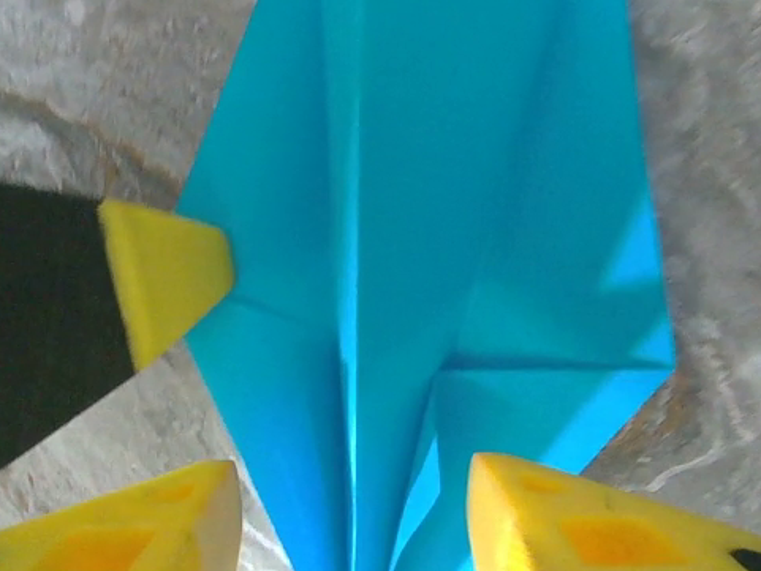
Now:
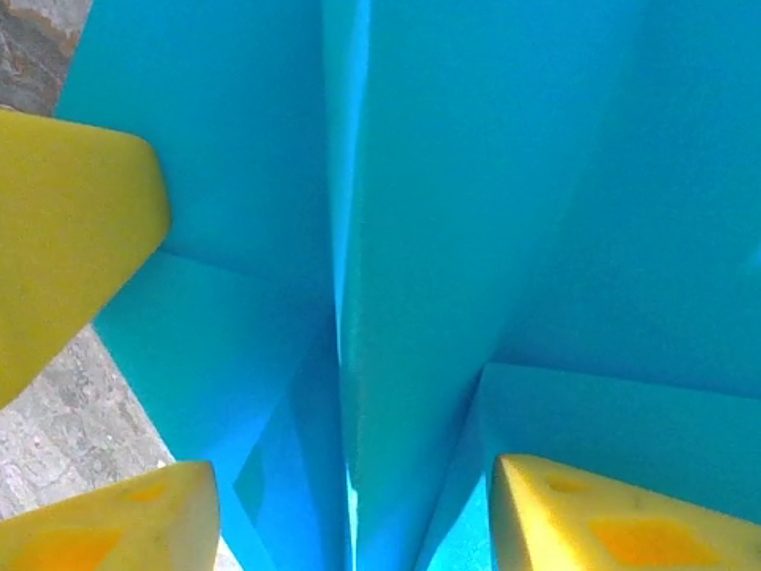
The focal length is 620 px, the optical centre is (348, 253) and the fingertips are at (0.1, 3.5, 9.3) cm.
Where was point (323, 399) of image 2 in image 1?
[332, 397]
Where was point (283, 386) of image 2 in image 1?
[303, 391]
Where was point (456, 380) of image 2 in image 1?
[421, 375]
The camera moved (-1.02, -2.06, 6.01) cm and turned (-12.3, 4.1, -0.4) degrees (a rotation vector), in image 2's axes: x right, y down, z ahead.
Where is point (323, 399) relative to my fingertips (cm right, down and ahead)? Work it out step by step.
In image 1: (332, 397)
Lens distortion: small
Without the rotation = (332, 397) rotated by (12.3, -4.1, 0.4) degrees = (288, 261)
Shift in y = 261 - 399 = -138 px
Pixels from centre = 261 - 253 = 8 px
Depth = (focal length * move down - pixels from centre * move ahead) / shift = (620 * (-2.06) - 8 * 6.01) / (-138) = (-1277.2 - 48.08) / (-138) = -1325.28 / (-138) = 9.6 cm
Right of the camera = (x - centre x) * depth / focal length = (323 - 348) * 9.6 / 620 = -0.4 cm
Down from the camera = (y - centre y) * depth / focal length = (399 - 253) * 9.6 / 620 = 2.3 cm
Offset = (right, down, depth) - fingertips = (-0.4, 2.3, 9.6) - (0.1, 3.5, 9.3) = (-0.5, -1.2, 0.3) cm
Between the fingers? maybe
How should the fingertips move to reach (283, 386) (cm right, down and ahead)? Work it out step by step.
In image 1: (303, 391)
Lens distortion: small
Without the rotation = (303, 391) rotated by (12.3, -4.1, 0.4) degrees = (259, 256)
Shift in y = 256 - 386 = -130 px
Pixels from centre = 256 - 253 = 3 px
Depth = (focal length * move down - pixels from centre * move ahead) / shift = (620 * (-2.06) - 3 * 6.01) / (-130) = (-1277.2 - 18.03) / (-130) = -1295.23 / (-130) = 10.0 cm
Right of the camera = (x - centre x) * depth / focal length = (283 - 348) * 10.0 / 620 = -1.0 cm
Down from the camera = (y - centre y) * depth / focal length = (386 - 253) * 10.0 / 620 = 2.1 cm
Offset = (right, down, depth) - fingertips = (-1.0, 2.1, 10.0) - (0.1, 3.5, 9.3) = (-1.1, -1.4, 0.7) cm
Between the fingers? maybe
